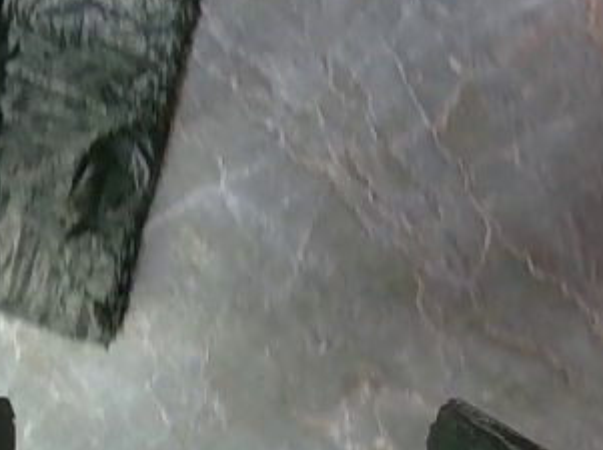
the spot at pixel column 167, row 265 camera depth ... 18.0 centimetres
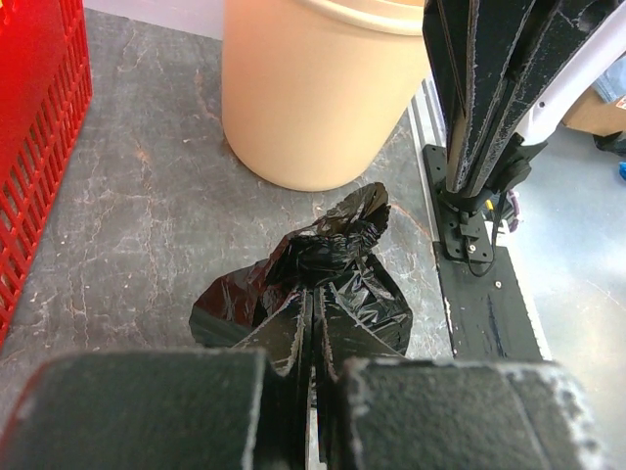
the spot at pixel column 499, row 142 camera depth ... 14.5 centimetres
